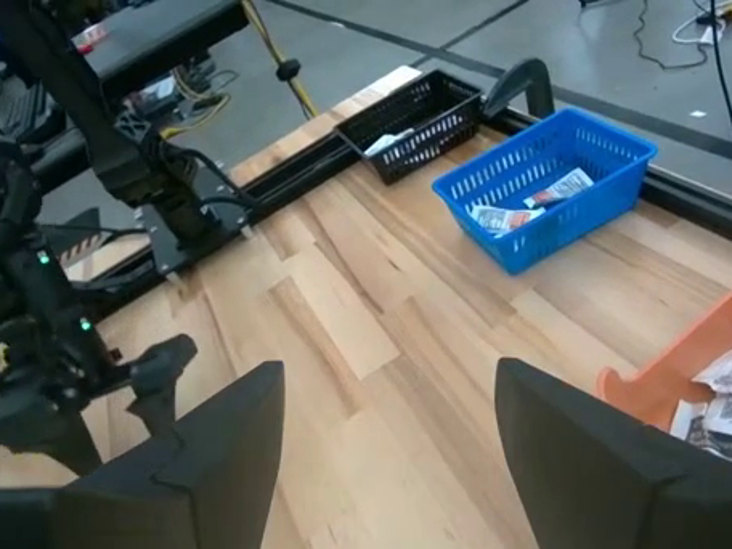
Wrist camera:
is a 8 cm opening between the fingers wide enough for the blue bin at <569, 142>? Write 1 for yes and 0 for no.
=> 0
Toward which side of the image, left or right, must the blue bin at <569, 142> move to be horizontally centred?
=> left
